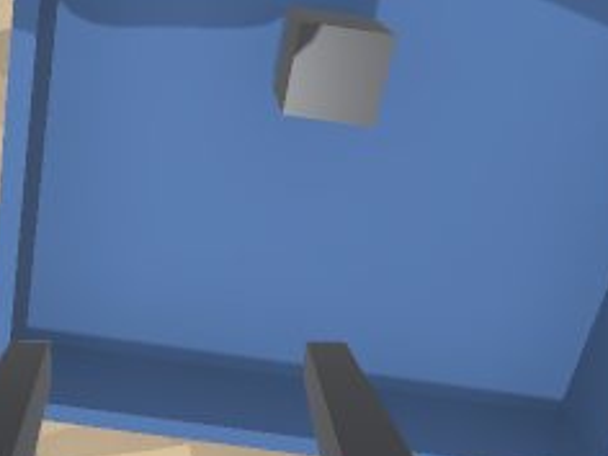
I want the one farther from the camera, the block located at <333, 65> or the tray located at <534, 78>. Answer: The tray
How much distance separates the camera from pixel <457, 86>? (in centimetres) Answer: 25.4 cm
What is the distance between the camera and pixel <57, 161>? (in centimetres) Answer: 24.6 cm
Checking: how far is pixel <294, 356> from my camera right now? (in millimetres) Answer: 290 mm
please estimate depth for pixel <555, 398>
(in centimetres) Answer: 31.2 cm
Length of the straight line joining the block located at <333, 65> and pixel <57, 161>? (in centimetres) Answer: 9.6 cm
